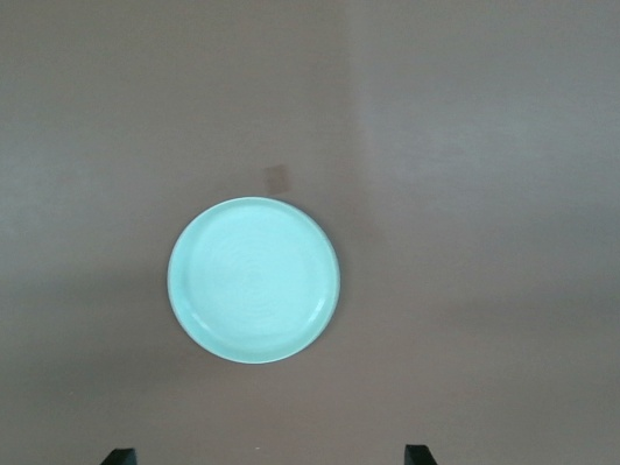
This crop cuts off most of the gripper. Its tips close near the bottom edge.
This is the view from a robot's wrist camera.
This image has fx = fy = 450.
Operator: move needed by the fingertips to reach the plate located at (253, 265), gripper frame
Answer in metres. Roughly is fine.
Robot: left: 0.04; up: 0.05; forward: 0.35
